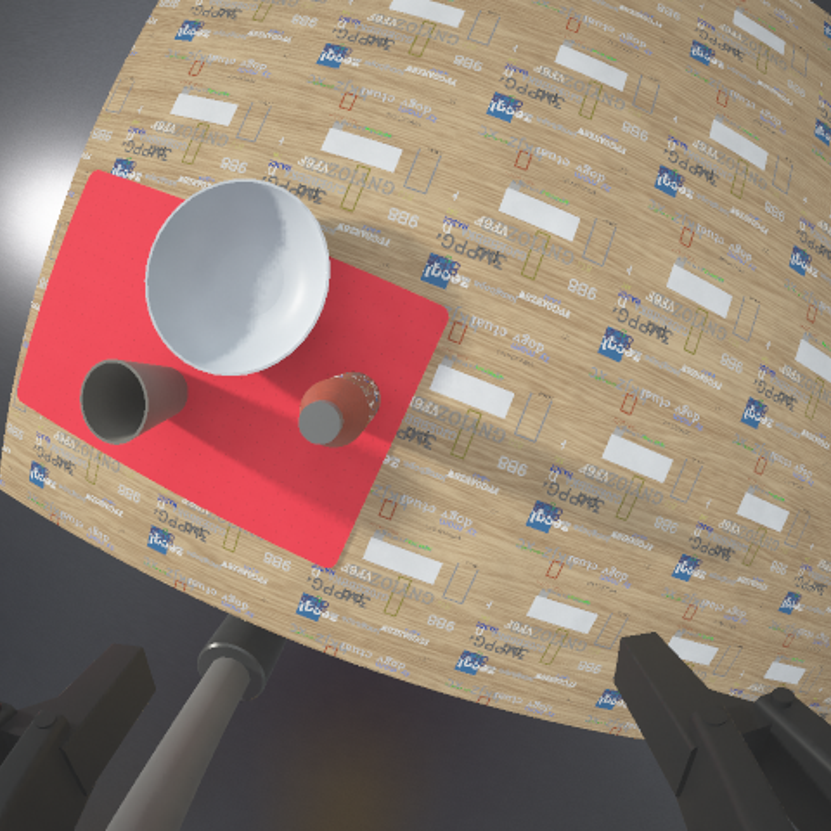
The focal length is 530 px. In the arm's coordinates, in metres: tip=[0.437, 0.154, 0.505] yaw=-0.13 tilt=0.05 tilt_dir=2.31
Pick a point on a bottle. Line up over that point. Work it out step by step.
Bottle: at (348, 404)
Spot straight below the gripper: (418, 414)
Gap right in the image: about -0.047 m
Gap up in the image: about 0.029 m
Image right, in the arm's axes = (cos(yaw), sin(yaw)) = (cos(-0.13), sin(-0.13)) = (0.992, -0.130)
Image up, in the arm's axes = (-sin(yaw), cos(yaw)) = (0.130, 0.992)
Move = gap right * image right + gap up * image up = -0.047 * (0.992, -0.130) + 0.029 * (0.130, 0.992) = (-0.043, 0.035) m
New position = tip + move = (0.437, 0.154) + (-0.043, 0.035) = (0.394, 0.189) m
Distance to move = sqrt((-0.043)^2 + 0.035^2) = 0.055 m
Lined up before moving (within 0.02 m)? 0.055 >= 0.02, so no
